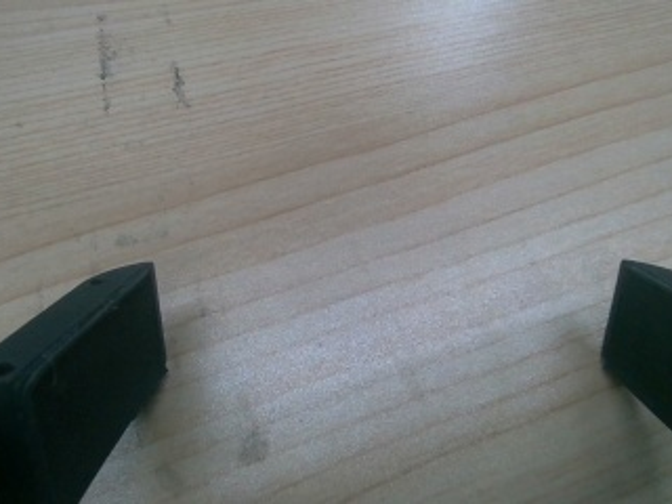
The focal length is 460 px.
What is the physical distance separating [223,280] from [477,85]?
3.58 inches

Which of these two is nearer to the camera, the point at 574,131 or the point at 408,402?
the point at 408,402

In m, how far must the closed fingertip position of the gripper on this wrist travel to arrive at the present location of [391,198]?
0.02

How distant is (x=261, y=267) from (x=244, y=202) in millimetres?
19

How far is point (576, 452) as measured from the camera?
9.0 cm

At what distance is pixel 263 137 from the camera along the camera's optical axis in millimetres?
124

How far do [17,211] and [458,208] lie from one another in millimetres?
111

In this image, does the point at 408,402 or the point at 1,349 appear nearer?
the point at 1,349

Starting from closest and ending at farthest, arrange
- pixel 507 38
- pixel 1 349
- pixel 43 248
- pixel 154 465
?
pixel 1 349 < pixel 154 465 < pixel 43 248 < pixel 507 38

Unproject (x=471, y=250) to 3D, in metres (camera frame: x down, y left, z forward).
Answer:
(0.000, -0.032, 0.109)

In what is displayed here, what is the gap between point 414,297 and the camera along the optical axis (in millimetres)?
104

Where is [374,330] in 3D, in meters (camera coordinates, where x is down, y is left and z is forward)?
(0.017, -0.009, 0.101)

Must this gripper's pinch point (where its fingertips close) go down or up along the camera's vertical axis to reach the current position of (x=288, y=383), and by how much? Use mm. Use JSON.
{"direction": "down", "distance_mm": 20}

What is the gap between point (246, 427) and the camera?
0.303 feet

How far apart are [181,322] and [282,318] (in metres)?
0.02

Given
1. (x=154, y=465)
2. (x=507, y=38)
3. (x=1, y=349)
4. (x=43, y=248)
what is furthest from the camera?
(x=507, y=38)

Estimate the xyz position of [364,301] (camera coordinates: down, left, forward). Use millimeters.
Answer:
(11, -6, 104)

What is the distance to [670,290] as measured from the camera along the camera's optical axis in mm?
70

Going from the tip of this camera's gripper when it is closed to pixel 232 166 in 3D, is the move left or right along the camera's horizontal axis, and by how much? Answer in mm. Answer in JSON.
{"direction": "left", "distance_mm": 36}

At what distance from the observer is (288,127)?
0.12 meters

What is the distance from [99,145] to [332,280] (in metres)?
0.07

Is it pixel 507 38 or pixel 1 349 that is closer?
pixel 1 349

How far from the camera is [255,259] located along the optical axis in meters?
0.11

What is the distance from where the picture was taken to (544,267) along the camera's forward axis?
107mm

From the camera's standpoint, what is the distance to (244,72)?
13.4 cm

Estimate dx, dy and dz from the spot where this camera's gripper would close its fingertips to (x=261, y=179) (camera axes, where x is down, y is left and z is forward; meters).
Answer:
(-0.026, 0.028, 0.004)
